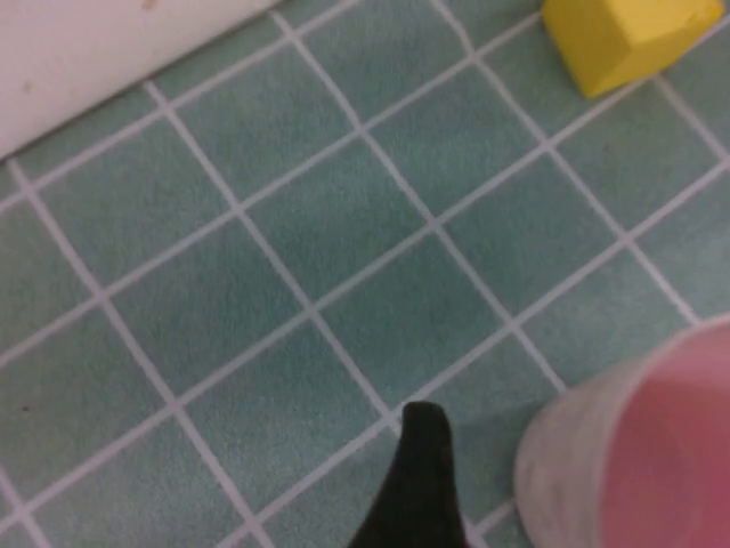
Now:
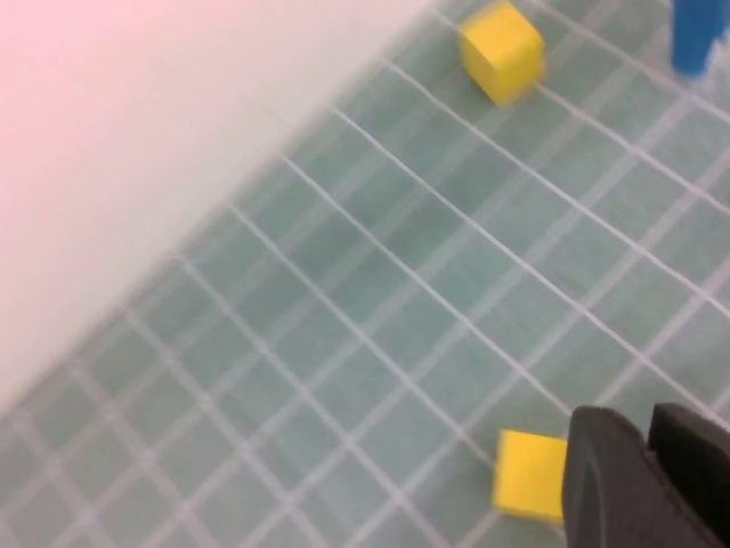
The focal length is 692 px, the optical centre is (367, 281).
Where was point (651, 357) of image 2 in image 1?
out of view
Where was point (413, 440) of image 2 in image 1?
out of view
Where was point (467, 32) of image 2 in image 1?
out of view
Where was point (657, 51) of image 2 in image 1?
out of view
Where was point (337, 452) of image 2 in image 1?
out of view
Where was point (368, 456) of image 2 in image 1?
out of view
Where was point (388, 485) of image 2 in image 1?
out of view
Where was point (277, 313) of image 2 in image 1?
[87, 415]
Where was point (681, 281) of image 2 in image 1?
out of view
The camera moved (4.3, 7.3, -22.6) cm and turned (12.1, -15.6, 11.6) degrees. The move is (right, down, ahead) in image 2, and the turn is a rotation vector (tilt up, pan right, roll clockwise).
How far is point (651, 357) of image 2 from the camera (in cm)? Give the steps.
Match in image 1: out of view, so can't triangulate
Estimated depth ≈ 37.0 cm
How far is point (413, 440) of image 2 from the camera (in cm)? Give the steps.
Match in image 1: out of view, so can't triangulate
Estimated depth ≈ 38.1 cm
